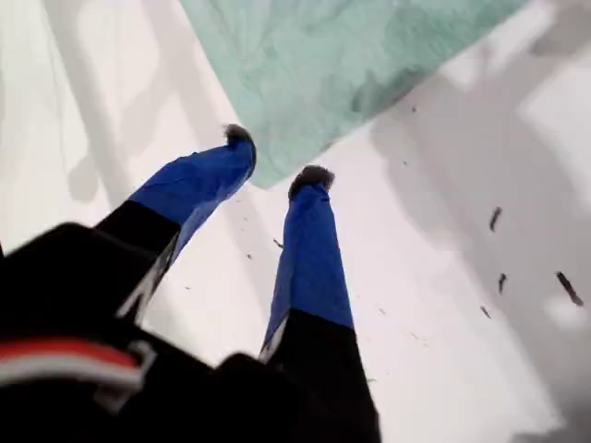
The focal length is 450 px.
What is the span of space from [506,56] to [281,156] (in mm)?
160

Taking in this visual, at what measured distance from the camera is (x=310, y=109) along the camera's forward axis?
307 mm

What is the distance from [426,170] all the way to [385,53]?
2.84 inches

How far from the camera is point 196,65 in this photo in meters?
0.381

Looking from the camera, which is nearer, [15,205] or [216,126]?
[216,126]

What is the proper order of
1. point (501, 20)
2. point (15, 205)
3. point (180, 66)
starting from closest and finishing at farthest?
point (501, 20)
point (180, 66)
point (15, 205)

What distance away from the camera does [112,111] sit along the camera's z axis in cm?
47.9

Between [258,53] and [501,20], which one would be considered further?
[258,53]

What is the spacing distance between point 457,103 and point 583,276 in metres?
0.107

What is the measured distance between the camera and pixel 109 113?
482 mm

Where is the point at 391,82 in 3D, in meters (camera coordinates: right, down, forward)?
(0.058, -0.082, 0.266)

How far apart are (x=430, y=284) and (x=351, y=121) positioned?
113 mm

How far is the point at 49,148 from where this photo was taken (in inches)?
23.48

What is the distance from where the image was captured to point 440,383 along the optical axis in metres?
0.285

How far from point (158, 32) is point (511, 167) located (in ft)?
1.037

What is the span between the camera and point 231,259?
0.401 meters

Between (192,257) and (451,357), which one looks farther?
(192,257)

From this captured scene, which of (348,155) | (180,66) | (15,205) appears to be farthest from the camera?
(15,205)

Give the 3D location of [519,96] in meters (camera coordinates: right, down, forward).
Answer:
(0.112, -0.062, 0.225)

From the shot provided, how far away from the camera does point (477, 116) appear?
0.240m

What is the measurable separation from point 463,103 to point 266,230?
17.9 centimetres

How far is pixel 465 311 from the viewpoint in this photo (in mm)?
264

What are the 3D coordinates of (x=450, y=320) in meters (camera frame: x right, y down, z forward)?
(0.094, 0.059, 0.272)
